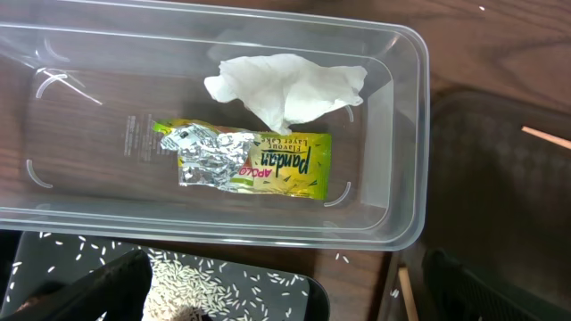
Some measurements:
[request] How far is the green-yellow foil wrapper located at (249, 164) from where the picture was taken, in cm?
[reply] Roughly 23.9cm
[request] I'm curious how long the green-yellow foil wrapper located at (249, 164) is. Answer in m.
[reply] Roughly 0.123m
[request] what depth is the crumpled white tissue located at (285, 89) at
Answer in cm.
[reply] Roughly 20.6cm
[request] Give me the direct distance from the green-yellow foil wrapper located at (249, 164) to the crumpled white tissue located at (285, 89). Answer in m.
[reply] Roughly 0.070m
